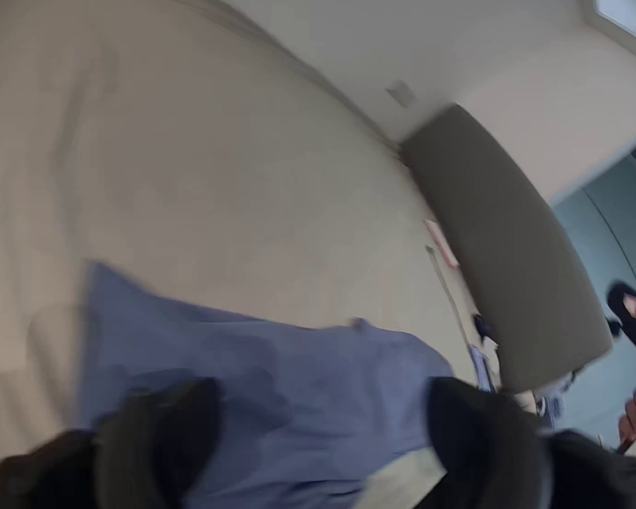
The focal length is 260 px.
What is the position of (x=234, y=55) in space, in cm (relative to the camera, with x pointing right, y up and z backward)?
(-20.7, 49.2, -49.8)

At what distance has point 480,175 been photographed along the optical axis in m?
1.060

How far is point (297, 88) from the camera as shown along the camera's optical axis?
0.687 m

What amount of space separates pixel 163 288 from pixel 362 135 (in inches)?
38.00

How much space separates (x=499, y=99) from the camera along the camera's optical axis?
108.5cm

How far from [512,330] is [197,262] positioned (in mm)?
1082

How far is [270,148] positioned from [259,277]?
0.231 metres

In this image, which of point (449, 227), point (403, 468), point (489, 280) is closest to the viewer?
point (403, 468)

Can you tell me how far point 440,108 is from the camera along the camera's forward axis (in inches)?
52.07

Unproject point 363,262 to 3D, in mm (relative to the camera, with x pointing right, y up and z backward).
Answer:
(72, -13, -405)

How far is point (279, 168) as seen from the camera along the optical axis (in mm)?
366

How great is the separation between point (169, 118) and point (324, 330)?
0.994ft

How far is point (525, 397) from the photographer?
2.160 feet

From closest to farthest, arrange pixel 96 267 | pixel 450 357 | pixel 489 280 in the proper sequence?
pixel 96 267 < pixel 450 357 < pixel 489 280

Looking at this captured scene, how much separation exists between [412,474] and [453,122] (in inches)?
62.44

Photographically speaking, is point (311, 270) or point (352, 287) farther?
point (352, 287)

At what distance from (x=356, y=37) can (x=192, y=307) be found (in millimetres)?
1362

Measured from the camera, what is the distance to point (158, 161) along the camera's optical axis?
0.214m

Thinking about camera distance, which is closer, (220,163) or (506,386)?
(220,163)

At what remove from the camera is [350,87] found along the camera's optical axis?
3.897ft

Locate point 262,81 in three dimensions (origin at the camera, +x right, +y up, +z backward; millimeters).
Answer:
(-132, 407, -515)

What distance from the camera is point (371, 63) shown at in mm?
1078
